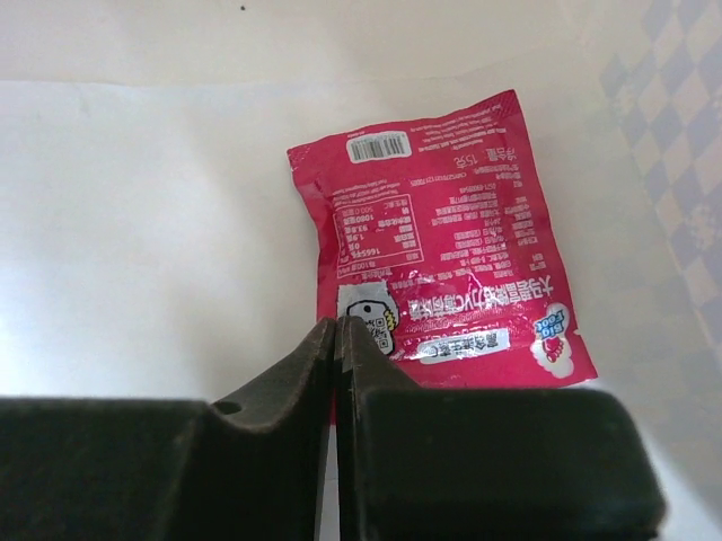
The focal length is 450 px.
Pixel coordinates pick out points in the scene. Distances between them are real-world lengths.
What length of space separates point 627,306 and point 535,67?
4.41 inches

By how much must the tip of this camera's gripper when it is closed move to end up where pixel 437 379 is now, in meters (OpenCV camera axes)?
(0.035, 0.020, 0.006)

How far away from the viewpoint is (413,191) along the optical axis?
0.17 m

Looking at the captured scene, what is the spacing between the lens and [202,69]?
17.9 cm

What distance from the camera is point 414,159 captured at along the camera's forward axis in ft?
0.56

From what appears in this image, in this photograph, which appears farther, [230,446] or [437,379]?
[437,379]

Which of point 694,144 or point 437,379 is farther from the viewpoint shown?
point 694,144

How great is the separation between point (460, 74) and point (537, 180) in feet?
0.20

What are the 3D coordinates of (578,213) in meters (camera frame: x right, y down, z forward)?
(0.088, -0.025, 0.179)

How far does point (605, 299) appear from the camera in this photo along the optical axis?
170 millimetres

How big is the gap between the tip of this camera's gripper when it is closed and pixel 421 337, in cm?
3.1

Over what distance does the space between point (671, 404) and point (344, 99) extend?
0.17 meters

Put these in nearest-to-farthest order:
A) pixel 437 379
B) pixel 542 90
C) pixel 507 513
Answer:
1. pixel 507 513
2. pixel 437 379
3. pixel 542 90

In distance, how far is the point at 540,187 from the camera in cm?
17.2

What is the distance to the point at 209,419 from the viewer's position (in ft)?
0.11

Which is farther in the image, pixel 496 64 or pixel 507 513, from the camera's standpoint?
pixel 496 64

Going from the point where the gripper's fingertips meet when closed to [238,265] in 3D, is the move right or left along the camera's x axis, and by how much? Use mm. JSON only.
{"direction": "left", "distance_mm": 37}

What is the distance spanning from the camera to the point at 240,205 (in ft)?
0.55

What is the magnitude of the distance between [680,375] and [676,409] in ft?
0.04

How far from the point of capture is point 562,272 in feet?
0.54

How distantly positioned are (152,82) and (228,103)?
3.1cm

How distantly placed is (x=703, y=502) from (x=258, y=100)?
0.22m

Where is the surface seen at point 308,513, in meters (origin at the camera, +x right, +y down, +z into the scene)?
(-0.009, 0.039, 0.072)

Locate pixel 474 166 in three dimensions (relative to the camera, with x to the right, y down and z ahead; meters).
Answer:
(0.043, -0.042, 0.169)

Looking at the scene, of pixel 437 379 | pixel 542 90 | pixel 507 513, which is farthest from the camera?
pixel 542 90

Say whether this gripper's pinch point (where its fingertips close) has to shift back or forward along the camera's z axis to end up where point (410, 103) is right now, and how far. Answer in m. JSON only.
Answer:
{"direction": "forward", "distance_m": 0.035}

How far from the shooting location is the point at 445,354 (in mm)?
157
